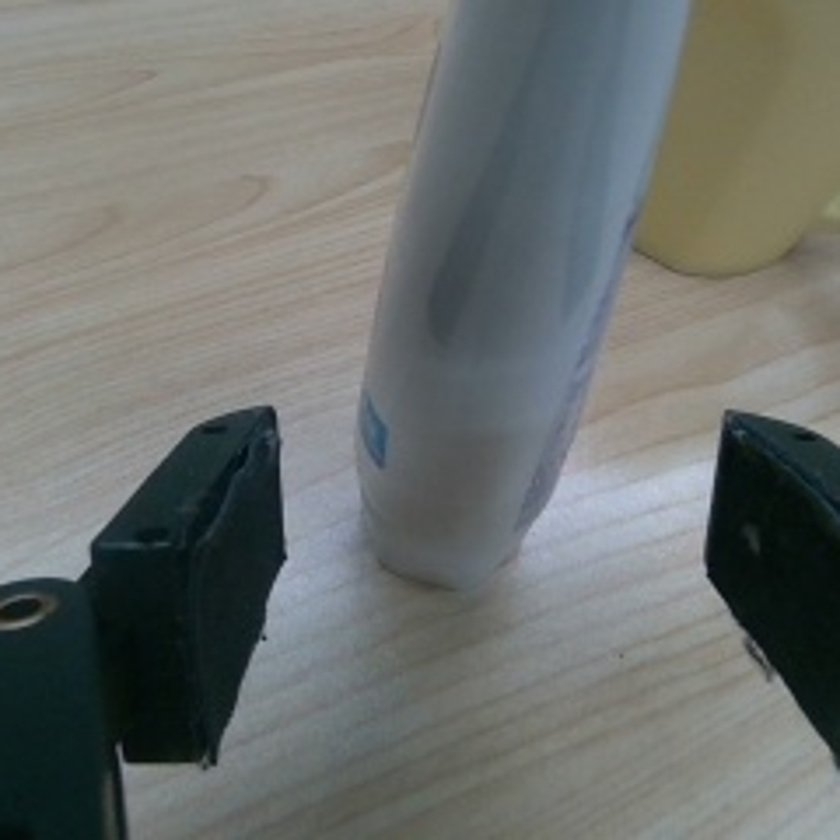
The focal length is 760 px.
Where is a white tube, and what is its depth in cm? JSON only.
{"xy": [554, 68], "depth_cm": 7.9}
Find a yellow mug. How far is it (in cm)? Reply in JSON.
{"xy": [806, 71], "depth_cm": 15.6}
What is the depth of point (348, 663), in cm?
15.0
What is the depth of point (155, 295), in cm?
19.7
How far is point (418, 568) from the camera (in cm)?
15.3
